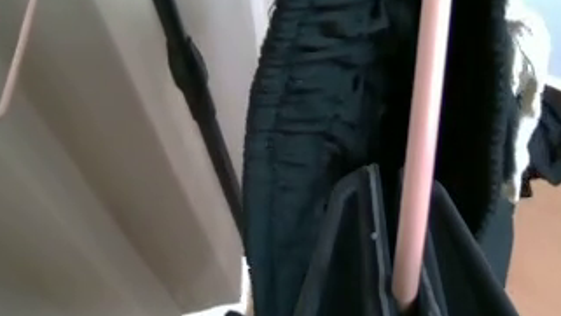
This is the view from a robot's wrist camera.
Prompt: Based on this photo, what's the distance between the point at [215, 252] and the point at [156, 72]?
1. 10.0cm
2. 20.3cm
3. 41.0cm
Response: 3. 41.0cm

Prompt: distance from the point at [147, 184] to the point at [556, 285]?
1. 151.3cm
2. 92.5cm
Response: 2. 92.5cm

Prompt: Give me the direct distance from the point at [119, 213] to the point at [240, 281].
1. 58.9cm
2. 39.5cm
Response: 2. 39.5cm

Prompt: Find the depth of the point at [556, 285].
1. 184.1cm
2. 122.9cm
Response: 2. 122.9cm

